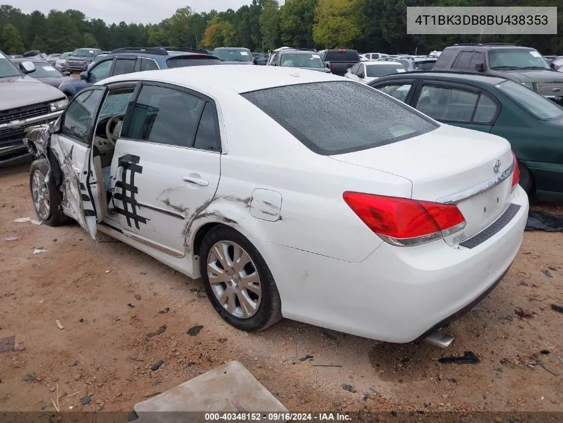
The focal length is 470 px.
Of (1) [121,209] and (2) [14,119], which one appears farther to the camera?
(2) [14,119]

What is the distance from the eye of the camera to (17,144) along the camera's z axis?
7056 millimetres

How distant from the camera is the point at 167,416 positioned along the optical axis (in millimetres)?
2398

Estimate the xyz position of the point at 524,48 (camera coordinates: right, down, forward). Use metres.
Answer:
(5.64, -3.77, 10.84)

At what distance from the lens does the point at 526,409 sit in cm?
243

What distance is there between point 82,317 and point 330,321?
192 centimetres

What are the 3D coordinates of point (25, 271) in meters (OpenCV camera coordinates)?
(-2.27, 0.53, 4.14)

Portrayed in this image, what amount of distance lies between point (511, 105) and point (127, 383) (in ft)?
15.1

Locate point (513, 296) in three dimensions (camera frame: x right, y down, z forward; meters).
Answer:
(1.75, 0.64, 3.51)

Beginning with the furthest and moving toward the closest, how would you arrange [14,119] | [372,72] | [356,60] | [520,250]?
[356,60], [372,72], [14,119], [520,250]

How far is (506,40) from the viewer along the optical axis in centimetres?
4458

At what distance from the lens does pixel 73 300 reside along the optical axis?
143 inches

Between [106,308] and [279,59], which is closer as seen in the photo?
[106,308]

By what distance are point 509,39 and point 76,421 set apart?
5093 centimetres

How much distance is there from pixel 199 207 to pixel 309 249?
0.92 meters

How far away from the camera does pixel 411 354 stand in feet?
9.43

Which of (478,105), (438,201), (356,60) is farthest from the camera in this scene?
(356,60)

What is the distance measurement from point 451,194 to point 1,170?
778 centimetres

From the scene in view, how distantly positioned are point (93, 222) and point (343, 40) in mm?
59475

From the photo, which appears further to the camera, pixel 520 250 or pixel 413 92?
pixel 413 92

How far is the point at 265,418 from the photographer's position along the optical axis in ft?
7.81

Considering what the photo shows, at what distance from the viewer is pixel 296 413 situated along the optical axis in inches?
96.3

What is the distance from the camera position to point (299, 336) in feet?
10.1
